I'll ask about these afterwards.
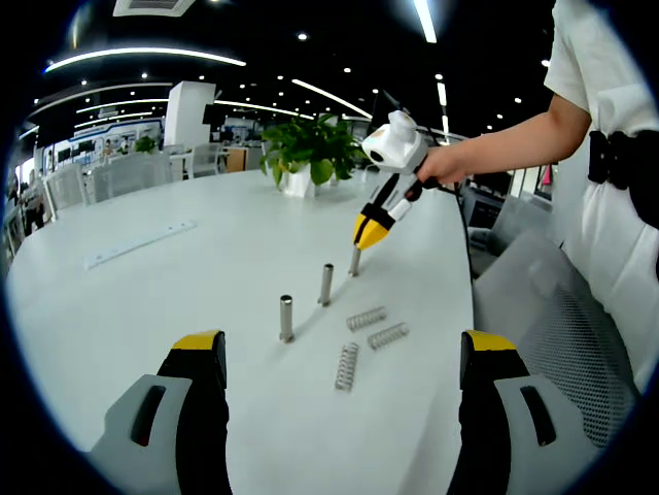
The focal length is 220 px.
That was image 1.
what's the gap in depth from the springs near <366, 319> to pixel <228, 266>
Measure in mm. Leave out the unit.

57

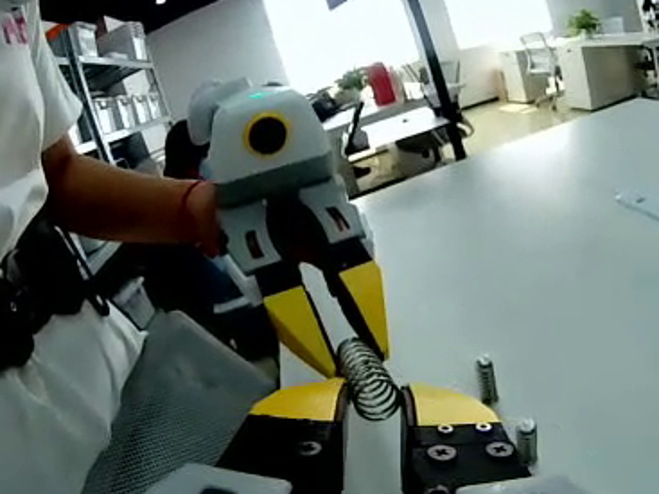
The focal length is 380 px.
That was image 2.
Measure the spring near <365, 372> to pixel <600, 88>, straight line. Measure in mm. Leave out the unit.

4267

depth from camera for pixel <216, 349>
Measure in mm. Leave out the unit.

412

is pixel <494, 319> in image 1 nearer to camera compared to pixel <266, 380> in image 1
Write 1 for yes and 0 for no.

0

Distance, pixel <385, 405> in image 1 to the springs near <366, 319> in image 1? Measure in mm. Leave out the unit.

117

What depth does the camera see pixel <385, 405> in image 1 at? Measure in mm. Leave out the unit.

155

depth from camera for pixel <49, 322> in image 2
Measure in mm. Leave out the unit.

194

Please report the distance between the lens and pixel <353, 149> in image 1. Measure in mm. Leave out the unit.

698

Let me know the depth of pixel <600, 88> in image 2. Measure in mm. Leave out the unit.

2944

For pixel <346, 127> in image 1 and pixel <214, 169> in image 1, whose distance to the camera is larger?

pixel <214, 169> in image 1

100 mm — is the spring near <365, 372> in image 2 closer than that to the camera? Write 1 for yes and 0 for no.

0

